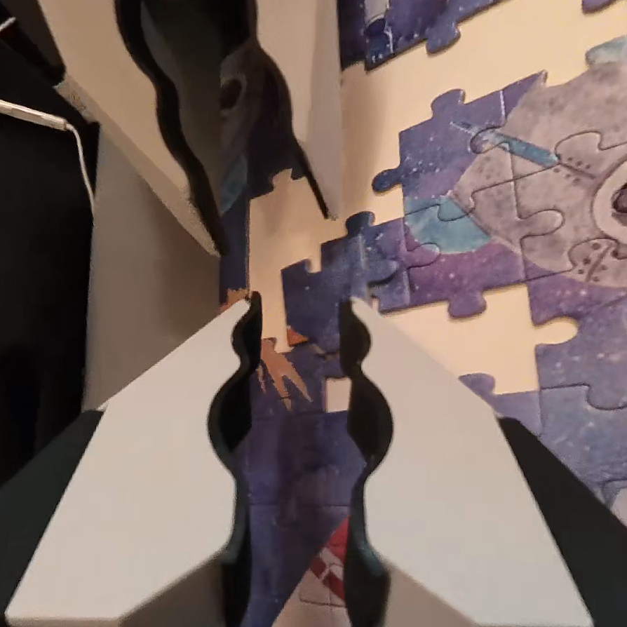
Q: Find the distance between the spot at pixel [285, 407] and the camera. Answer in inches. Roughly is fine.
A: The camera is 7 inches from the spot at pixel [285, 407].
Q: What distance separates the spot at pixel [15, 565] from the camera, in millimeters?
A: Looks like 67 millimeters.
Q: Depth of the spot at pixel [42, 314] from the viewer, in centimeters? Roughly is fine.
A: About 26 centimeters.
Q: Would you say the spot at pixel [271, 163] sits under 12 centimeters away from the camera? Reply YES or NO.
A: NO
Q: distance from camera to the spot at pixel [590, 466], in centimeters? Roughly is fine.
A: Roughly 12 centimeters.
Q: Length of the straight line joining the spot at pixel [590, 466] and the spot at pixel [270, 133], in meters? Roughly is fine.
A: roughly 0.15 meters
